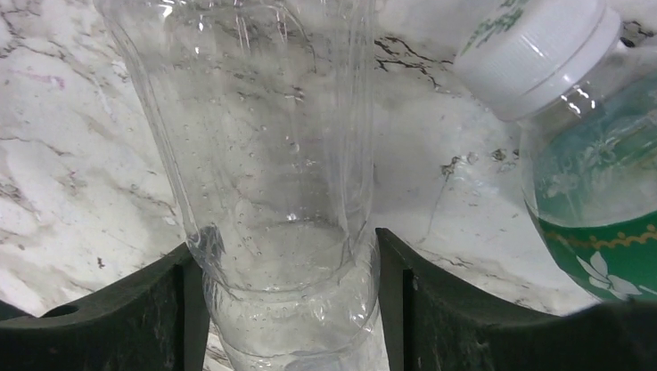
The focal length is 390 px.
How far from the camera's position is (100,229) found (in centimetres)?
19.9

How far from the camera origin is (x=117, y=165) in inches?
6.86

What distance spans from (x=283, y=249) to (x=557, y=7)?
12.7 cm

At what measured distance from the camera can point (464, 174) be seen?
0.146 metres

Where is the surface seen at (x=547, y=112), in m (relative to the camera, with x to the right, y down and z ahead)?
(0.052, -0.017, 0.093)

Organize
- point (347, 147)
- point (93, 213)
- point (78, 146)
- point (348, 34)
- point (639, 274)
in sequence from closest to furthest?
point (639, 274) < point (348, 34) < point (347, 147) < point (78, 146) < point (93, 213)

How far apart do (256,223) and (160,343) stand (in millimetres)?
93

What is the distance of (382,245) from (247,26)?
8.7 cm

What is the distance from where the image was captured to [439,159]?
0.476ft

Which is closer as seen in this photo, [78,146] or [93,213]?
[78,146]

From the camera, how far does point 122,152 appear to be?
0.556 feet

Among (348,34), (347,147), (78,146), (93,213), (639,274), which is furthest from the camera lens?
(93,213)

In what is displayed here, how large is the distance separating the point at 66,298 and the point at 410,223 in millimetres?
225

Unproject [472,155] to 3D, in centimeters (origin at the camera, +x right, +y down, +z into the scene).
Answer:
(5.2, -1.1, 14.2)

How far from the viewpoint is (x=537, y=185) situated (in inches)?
4.10

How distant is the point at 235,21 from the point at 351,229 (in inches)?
3.62

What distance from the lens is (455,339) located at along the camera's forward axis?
0.062 meters

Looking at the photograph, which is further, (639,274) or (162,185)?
(162,185)

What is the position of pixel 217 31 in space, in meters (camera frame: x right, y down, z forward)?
(-0.039, -0.054, 0.134)

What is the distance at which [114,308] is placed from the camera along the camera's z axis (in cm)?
7.2

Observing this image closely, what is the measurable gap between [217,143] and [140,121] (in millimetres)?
35

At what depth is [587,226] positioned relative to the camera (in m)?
0.090

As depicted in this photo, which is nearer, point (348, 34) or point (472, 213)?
point (348, 34)
